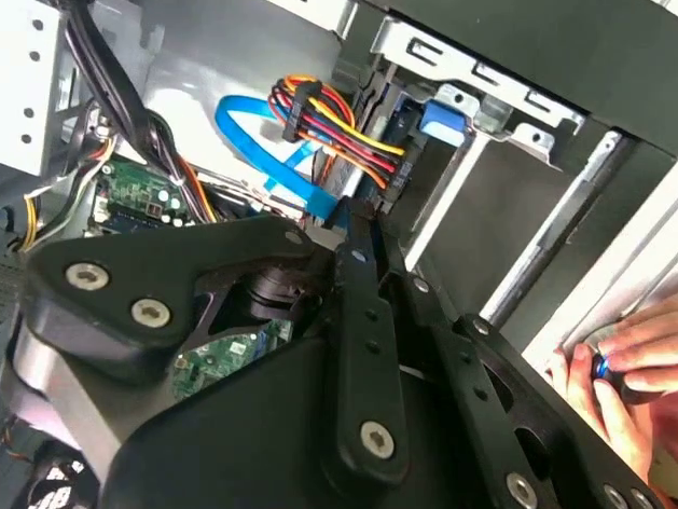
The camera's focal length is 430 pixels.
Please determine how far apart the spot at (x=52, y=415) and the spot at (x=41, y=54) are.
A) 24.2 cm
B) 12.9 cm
B

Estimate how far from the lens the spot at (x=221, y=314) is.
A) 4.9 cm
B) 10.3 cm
B

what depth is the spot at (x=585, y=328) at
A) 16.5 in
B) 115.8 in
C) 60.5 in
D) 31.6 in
A

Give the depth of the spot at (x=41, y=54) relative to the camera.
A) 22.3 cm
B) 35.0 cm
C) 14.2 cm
C

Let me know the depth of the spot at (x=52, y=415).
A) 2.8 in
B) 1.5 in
A

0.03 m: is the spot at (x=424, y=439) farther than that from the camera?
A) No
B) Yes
B

